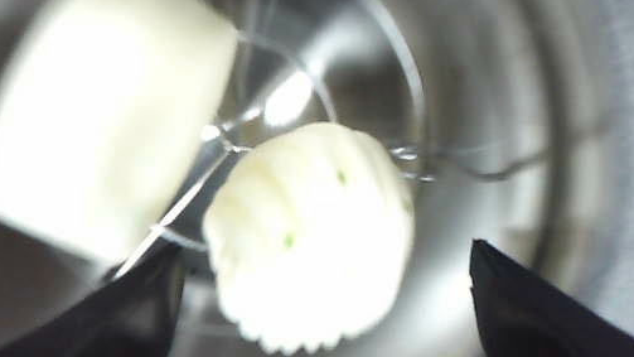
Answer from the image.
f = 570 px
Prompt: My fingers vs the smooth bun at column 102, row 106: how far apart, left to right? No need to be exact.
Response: 5 centimetres left

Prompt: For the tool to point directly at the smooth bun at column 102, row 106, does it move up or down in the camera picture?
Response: Up

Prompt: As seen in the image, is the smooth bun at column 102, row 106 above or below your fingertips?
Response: Above

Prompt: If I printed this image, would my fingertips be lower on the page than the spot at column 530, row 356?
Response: No

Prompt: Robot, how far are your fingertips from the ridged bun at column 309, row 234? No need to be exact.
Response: About 1 centimetre

